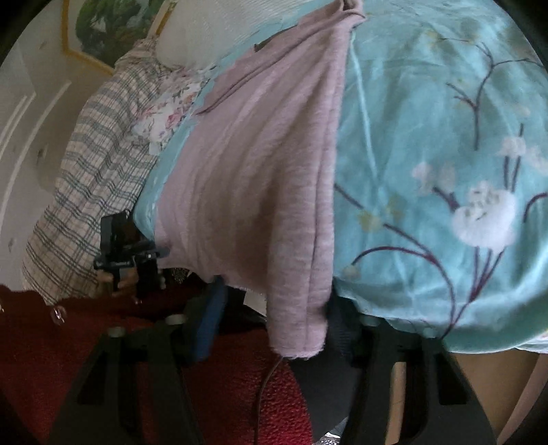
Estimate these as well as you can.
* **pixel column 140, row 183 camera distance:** 673 mm.
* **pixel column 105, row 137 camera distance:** 556 mm.
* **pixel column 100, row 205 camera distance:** 545 mm.
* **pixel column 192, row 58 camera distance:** 636 mm.
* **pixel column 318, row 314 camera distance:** 96 mm.
